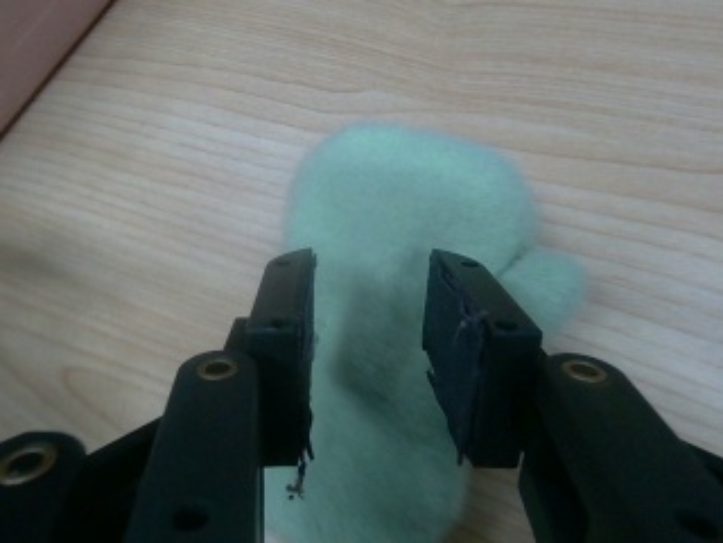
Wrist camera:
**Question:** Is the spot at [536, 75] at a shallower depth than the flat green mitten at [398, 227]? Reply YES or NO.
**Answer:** NO

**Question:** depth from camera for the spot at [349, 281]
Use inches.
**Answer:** 4.3

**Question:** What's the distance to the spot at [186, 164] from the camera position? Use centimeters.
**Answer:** 17.6

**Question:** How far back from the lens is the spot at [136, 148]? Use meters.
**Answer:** 0.182

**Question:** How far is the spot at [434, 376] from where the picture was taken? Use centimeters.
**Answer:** 9.1

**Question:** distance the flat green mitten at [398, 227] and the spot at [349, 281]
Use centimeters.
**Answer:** 1.6

